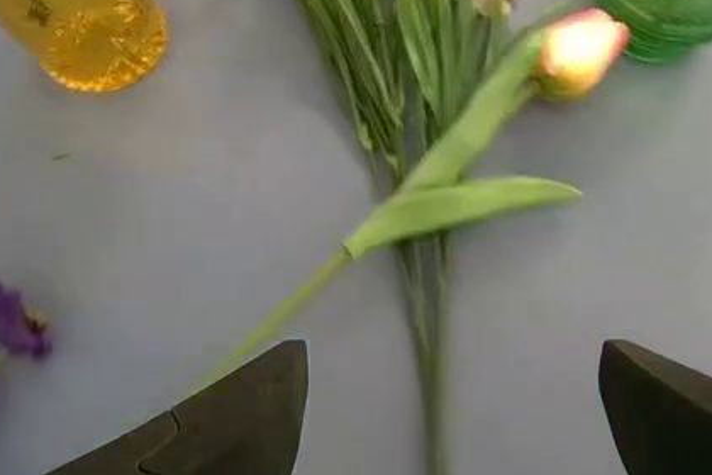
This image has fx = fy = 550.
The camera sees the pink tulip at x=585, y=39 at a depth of 23.4 cm.
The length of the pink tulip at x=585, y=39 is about 4.5 cm.
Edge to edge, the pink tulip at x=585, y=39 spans 3.1 cm.
